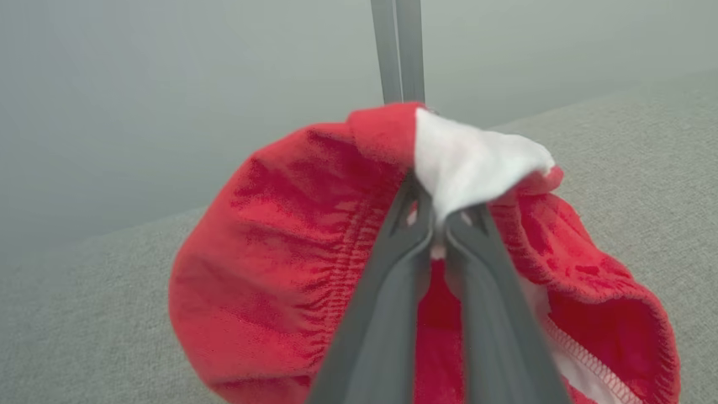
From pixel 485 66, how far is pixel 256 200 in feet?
2.14

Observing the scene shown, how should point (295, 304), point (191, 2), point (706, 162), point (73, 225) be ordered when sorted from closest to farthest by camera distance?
point (295, 304), point (706, 162), point (191, 2), point (73, 225)

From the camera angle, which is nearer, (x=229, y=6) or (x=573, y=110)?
(x=573, y=110)

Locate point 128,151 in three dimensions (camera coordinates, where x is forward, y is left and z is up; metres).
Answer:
(0.624, 0.324, 0.074)

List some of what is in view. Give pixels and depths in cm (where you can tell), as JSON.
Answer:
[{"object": "white fabric", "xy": [467, 168]}, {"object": "red cloth", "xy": [282, 281], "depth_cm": 12.8}]

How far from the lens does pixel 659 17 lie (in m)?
0.70

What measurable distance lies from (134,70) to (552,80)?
2.280 ft

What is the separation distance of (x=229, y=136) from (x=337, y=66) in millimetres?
196

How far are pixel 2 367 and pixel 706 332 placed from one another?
425mm

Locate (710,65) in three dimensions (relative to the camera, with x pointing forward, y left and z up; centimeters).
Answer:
(81.9, -83.6, 32.0)

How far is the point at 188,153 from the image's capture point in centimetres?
65.0

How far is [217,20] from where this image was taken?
0.54 meters

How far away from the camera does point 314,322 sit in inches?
5.19

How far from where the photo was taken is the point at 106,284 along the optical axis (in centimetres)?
32.8

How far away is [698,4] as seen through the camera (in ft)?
2.31

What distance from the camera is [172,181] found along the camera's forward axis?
0.67 m

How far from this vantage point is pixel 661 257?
0.26m

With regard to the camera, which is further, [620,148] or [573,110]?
[573,110]
